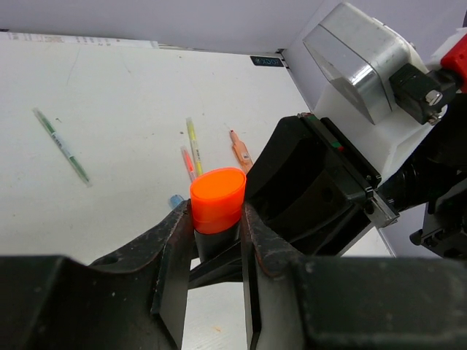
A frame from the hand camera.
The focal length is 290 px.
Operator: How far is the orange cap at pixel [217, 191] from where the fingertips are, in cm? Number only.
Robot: 2.1
